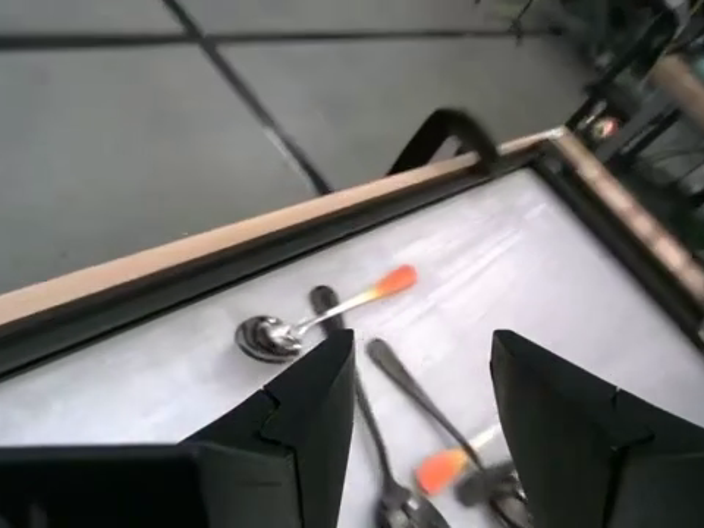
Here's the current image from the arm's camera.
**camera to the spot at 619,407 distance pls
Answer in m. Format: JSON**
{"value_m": 0.07}

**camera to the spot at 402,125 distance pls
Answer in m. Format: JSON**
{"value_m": 2.14}

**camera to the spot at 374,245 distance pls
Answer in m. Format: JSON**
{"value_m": 0.38}

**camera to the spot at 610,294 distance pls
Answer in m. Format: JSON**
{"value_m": 0.50}

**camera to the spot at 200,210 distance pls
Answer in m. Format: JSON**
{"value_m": 1.42}

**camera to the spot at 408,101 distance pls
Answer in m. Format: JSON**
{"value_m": 2.29}

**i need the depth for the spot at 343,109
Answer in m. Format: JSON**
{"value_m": 2.02}

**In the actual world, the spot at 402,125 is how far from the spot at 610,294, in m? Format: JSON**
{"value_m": 1.77}

